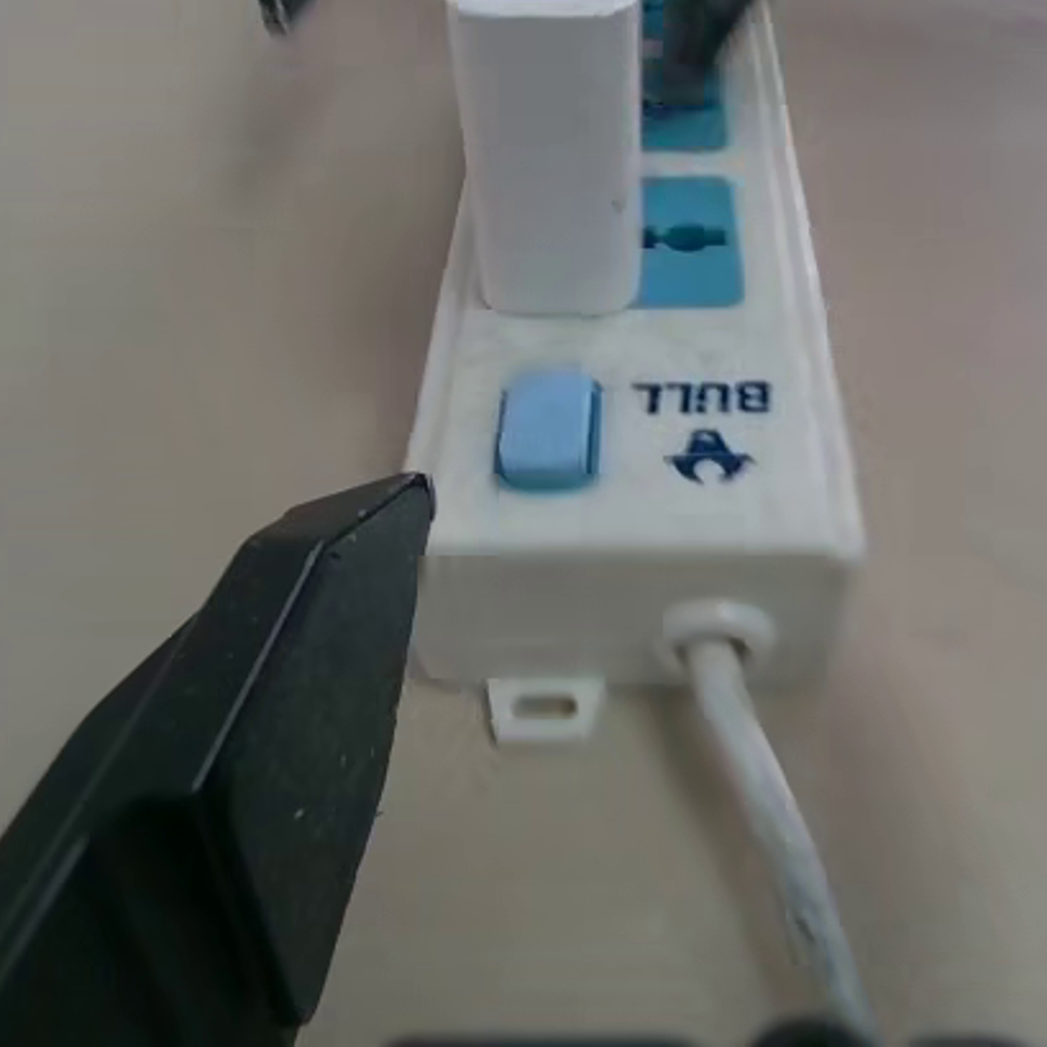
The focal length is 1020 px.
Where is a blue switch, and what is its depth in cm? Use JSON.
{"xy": [541, 428], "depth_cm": 12.5}
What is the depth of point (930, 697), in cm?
14.6
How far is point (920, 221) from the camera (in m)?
0.22
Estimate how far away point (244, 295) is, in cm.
19.6
